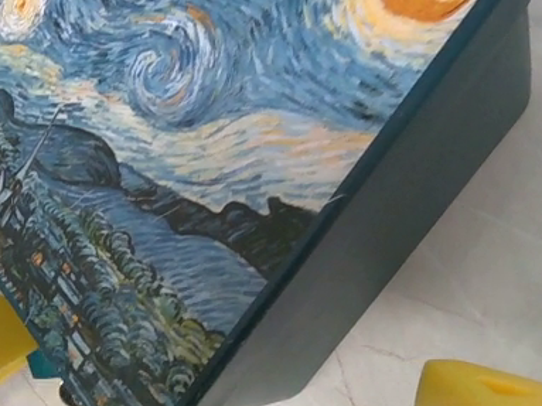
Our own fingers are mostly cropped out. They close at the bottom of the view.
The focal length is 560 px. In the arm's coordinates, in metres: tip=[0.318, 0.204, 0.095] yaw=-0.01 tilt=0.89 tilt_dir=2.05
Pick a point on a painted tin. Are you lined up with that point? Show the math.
Painted tin: pixel (212, 96)
Where the gripper would land if it went straight down: (243, 386)
Error right in the picture ≈ -0.001 m
Error up in the picture ≈ 0.058 m
Picture right, in the arm's axes = (cos(yaw), sin(yaw)) = (cos(-0.01), sin(-0.01)) = (1.000, -0.010)
Picture up, in the arm's axes = (-sin(yaw), cos(yaw)) = (0.010, 1.000)
Move = error right * picture right + error up * picture up = -0.001 * (1.000, -0.010) + 0.058 * (0.010, 1.000) = (0.000, 0.058) m
Goal = tip + move = (0.318, 0.204) + (0.000, 0.058) = (0.318, 0.262) m
Distance to move = sqrt(0.000^2 + 0.058^2) = 0.058 m
Lined up (within 0.02 m)? 0.058 >= 0.02, so no
